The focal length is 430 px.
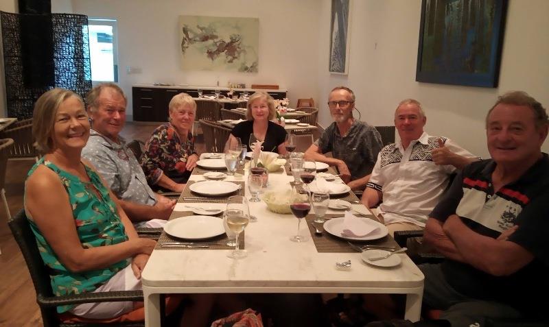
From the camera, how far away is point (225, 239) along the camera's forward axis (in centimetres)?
162

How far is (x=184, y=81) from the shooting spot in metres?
10.8

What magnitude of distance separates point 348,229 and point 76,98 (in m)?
1.19

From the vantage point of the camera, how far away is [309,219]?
74.7 inches

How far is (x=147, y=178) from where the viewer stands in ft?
9.78

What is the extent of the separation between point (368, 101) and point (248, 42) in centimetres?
564

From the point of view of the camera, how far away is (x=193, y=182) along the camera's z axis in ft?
8.09

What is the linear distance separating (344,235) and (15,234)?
3.76 ft

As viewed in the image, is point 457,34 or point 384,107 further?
point 384,107

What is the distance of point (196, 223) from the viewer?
68.6 inches

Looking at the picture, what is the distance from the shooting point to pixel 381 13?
5.29 m

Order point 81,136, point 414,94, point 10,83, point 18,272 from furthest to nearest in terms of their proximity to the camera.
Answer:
point 10,83
point 414,94
point 18,272
point 81,136

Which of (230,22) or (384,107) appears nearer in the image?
(384,107)

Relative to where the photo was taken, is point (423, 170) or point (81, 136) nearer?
point (81, 136)

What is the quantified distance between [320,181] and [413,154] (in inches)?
22.5

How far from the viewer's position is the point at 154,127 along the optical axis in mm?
10250

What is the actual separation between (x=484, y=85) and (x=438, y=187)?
740 millimetres

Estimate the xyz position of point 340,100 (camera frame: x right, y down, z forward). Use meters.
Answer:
(0.51, -0.49, 3.36)

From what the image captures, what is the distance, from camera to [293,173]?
2.39 metres

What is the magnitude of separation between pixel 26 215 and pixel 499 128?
5.85 ft

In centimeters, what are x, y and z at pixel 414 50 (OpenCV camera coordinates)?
(131, -106, 406)

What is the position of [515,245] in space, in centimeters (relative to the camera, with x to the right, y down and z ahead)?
(81, 28, 146)

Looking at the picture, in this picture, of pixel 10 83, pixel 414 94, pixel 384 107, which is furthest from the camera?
pixel 10 83
